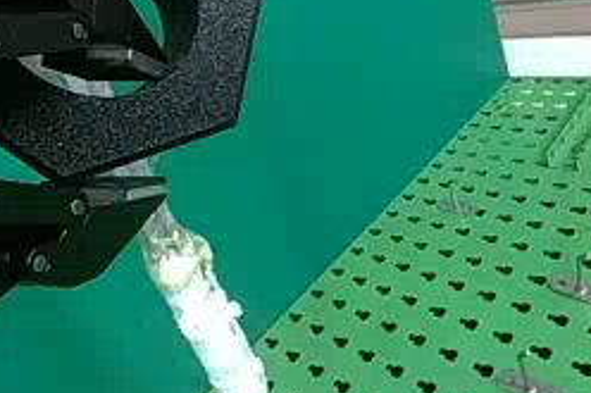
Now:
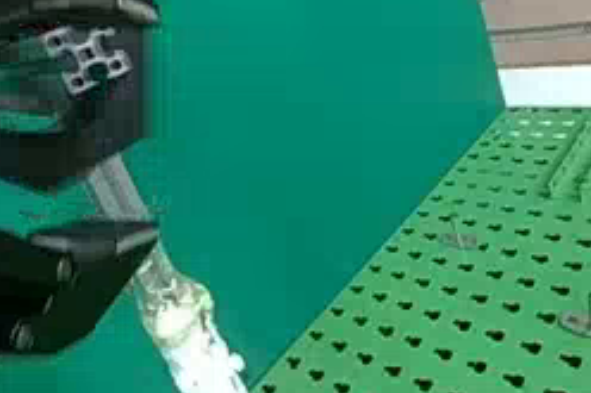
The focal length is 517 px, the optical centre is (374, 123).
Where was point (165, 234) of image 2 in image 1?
[171, 199]
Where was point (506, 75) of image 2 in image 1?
[511, 45]
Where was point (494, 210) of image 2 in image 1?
[492, 178]
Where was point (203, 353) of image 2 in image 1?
[203, 299]
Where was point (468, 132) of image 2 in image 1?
[469, 102]
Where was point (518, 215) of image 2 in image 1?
[515, 183]
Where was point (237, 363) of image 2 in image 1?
[235, 310]
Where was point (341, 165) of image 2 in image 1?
[343, 131]
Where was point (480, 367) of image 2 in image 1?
[471, 325]
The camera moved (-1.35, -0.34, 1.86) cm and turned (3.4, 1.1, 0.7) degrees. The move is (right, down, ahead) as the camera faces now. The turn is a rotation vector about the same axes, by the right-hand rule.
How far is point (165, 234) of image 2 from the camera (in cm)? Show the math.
Match in image 1: (171, 199)
Lens distortion: small
With the camera's turn undone = (171, 199) rotated by (-3.4, -1.1, -0.7) degrees = (158, 234)
Disparity in x = 158 - 165 = -7 px, too small to triangulate
Depth ~ 62.5 cm
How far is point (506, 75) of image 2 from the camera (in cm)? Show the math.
Match in image 1: (511, 45)
Lens distortion: small
With the camera's turn undone = (511, 45) rotated by (-3.4, -1.1, -0.7) degrees = (499, 75)
Disparity in x = 499 - 506 = -7 px, too small to triangulate
Depth ~ 170.8 cm
